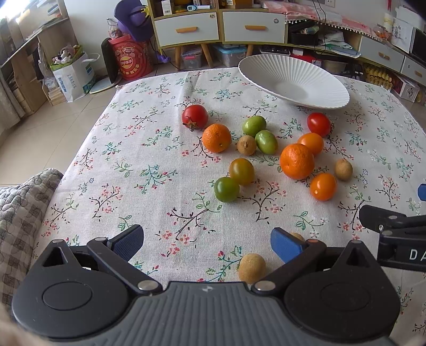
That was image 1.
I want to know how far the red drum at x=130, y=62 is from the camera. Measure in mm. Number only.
1073

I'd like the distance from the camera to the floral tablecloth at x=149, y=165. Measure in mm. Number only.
258

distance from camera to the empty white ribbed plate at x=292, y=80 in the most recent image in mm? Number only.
333

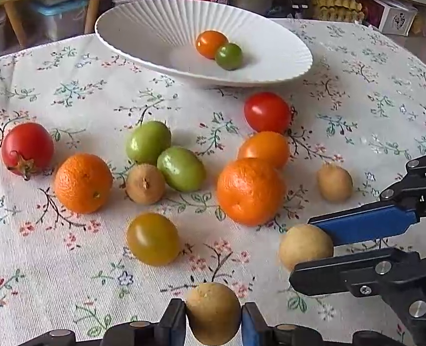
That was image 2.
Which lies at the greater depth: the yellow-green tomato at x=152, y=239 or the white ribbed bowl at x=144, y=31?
white ribbed bowl

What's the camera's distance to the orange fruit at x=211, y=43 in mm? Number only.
353

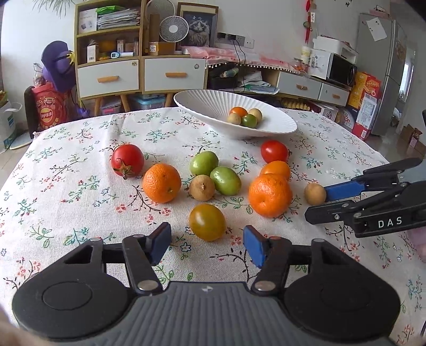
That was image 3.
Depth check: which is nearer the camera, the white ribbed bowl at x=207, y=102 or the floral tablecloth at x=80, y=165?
floral tablecloth

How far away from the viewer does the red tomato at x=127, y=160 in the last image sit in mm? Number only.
198

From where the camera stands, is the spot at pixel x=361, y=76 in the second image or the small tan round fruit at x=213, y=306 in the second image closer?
small tan round fruit at x=213, y=306 in the second image

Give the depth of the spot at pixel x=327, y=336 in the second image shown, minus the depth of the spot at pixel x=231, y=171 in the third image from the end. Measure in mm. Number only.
-41

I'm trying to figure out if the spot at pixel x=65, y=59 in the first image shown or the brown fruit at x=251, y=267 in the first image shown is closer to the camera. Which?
brown fruit at x=251, y=267 in the first image shown

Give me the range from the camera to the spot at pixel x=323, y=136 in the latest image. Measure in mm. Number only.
375

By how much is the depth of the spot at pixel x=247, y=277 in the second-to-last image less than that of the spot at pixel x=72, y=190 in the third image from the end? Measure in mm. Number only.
51

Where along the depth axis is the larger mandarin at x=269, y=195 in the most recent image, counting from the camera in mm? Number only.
165

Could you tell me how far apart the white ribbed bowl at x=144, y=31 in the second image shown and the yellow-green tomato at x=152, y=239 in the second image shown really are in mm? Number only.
255

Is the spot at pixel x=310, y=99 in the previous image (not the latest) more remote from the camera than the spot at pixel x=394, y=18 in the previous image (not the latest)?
No.

